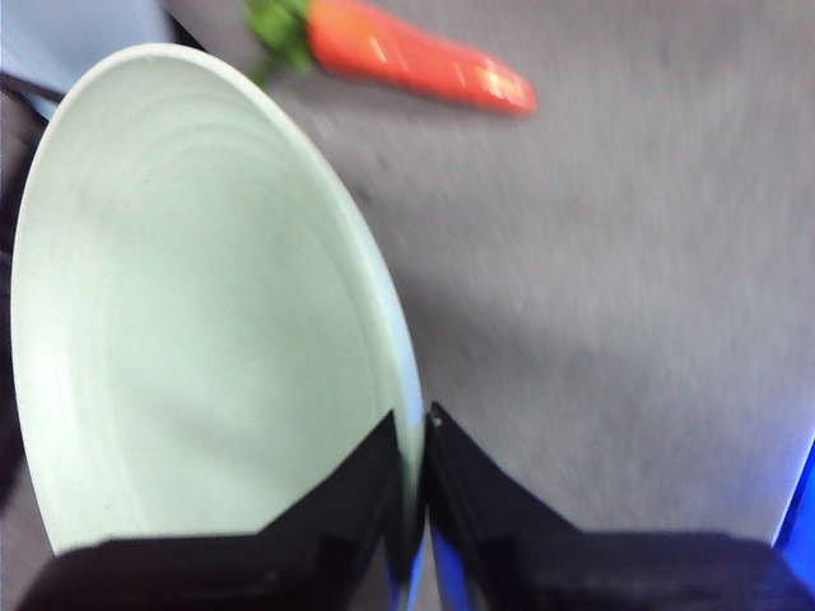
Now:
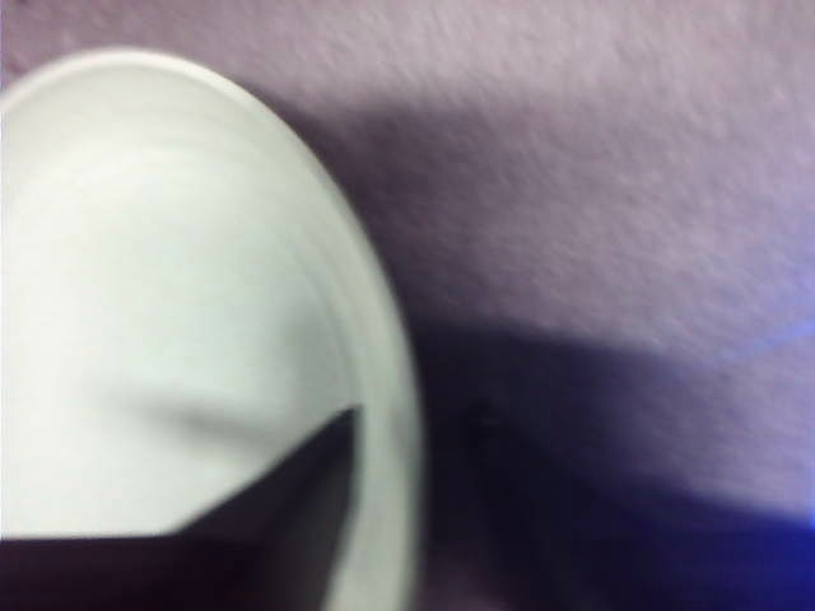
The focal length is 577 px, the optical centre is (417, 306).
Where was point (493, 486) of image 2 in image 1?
on the gripper
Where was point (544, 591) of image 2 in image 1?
on the gripper
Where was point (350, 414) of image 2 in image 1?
on the gripper
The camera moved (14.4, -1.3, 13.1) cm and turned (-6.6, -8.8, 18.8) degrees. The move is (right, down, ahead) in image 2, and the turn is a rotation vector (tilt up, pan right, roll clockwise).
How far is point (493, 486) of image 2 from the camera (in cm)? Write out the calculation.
In image 1: it moves with the camera, so can't triangulate
Depth ≈ 11.4 cm
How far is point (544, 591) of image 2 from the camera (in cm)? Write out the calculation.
In image 1: it moves with the camera, so can't triangulate
Depth ≈ 8.9 cm
